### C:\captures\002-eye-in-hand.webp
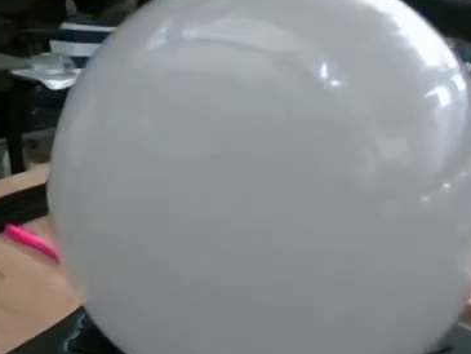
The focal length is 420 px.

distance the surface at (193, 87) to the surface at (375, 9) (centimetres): 3
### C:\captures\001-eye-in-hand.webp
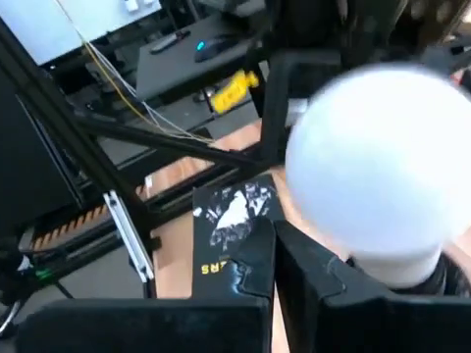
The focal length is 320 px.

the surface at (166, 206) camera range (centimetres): 59
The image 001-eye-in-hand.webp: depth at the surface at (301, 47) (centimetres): 23
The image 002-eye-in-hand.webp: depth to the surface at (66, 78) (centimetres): 212
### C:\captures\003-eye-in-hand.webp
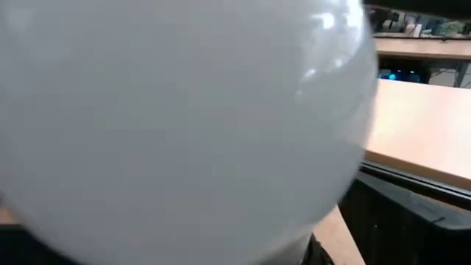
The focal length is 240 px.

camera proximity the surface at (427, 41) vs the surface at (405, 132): surface at (405, 132)
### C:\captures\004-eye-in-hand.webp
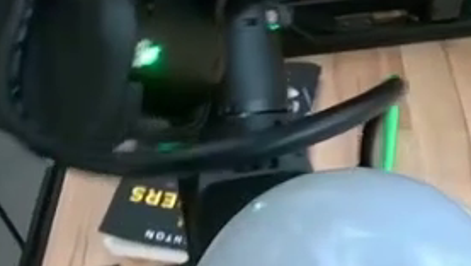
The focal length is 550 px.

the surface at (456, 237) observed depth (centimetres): 8
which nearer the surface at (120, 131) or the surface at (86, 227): surface at (120, 131)
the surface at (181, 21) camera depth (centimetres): 20
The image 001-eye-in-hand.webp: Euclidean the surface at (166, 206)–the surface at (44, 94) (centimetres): 27
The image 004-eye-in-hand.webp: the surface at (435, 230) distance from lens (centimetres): 8
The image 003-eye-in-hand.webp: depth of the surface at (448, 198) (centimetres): 39
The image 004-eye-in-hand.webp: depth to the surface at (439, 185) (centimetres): 42
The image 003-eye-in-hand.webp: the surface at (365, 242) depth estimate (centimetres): 8
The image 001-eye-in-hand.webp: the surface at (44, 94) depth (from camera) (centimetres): 42
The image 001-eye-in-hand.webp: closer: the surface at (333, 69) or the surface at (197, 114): surface at (333, 69)
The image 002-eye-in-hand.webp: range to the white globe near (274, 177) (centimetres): 5
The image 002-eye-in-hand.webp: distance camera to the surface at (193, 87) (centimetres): 5
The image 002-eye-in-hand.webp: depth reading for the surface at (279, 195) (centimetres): 5
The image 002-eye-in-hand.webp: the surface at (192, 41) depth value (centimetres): 6
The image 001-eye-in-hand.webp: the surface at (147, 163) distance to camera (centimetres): 254
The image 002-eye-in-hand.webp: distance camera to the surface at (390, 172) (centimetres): 6
